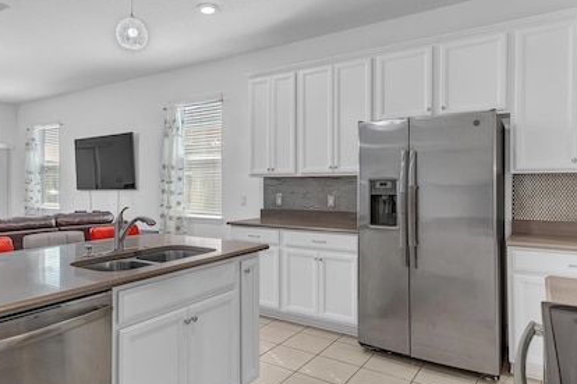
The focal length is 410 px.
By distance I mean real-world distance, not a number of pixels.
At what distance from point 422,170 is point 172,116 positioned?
11.1 feet

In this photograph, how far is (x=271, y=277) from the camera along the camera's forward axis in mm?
3900

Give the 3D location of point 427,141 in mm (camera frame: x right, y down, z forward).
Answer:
(973, -364, 3060)

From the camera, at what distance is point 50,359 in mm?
1400

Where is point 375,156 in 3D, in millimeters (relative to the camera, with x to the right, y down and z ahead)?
(661, -277, 3290)

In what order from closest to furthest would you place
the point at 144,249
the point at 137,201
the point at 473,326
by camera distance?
the point at 144,249 < the point at 473,326 < the point at 137,201

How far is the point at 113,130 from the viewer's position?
605 cm

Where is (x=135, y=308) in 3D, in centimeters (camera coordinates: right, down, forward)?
(-65, 50, 171)

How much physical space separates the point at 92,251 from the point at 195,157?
3.11 metres

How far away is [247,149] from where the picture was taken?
4.74m

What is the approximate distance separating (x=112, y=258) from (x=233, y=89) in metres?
3.16

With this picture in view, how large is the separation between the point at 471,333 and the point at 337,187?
175cm

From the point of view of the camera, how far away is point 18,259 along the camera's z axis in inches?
77.1

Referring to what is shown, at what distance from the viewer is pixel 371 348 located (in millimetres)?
3354

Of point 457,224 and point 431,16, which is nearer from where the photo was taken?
point 457,224

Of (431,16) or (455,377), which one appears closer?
(455,377)

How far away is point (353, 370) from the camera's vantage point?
9.80 ft

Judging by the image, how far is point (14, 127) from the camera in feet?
24.6

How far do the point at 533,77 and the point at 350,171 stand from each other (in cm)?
149

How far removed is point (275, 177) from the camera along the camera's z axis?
4.47 m

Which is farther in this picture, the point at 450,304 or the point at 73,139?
the point at 73,139

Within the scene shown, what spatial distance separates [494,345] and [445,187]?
108 centimetres

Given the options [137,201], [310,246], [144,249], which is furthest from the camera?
[137,201]
